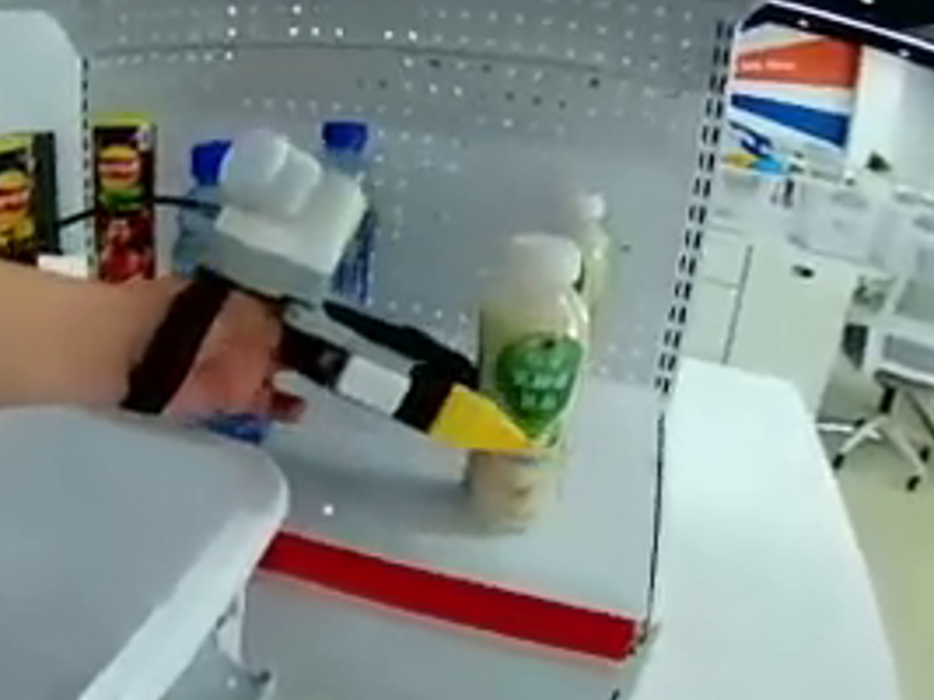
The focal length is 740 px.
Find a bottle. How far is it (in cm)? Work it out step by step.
Pixel: (533, 323)
Opposite edges: (481, 377), (575, 386)
Apparent size = √((575 - 481)² + (386 - 377)²) = 94 px
Physical size ≈ 5.3 cm
Depth = focal length × physical size / apparent size = 740 × 5.3 / 94 = 41.7 cm
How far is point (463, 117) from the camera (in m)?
0.647
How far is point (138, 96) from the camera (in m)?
0.735
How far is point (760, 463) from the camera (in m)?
0.887
